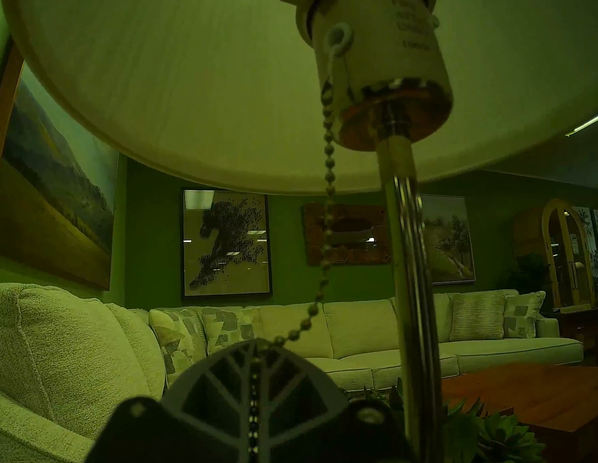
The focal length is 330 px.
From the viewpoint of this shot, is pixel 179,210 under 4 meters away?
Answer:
Yep
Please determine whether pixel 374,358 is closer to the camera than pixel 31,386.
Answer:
Nope
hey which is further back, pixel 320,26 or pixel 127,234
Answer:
Pixel 127,234
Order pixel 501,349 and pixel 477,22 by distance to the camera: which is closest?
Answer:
Pixel 477,22
